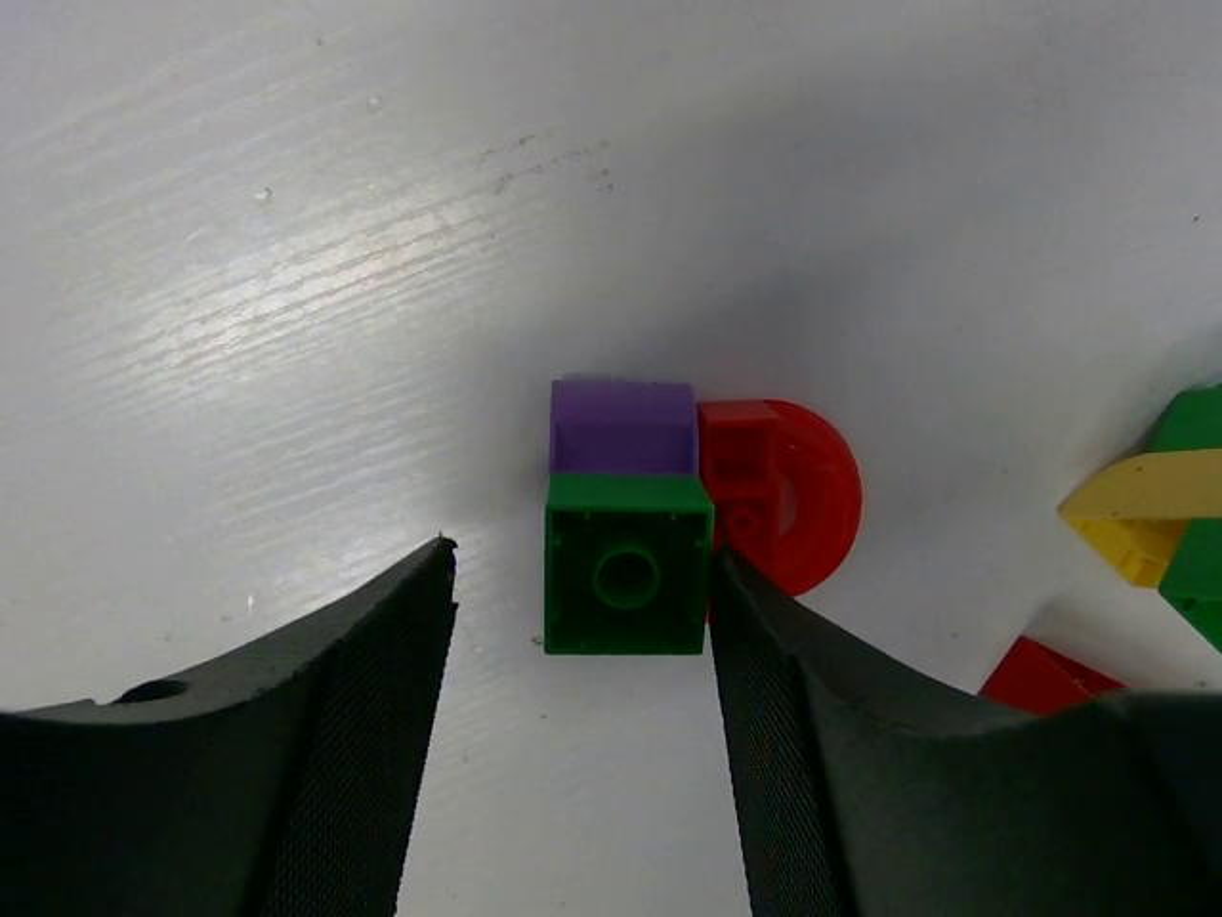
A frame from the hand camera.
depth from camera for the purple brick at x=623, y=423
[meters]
Approx. 0.16m
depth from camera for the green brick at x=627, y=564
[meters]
Approx. 0.15m
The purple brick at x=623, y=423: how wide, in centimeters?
Approx. 3cm
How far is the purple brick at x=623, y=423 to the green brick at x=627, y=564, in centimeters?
Approx. 3cm
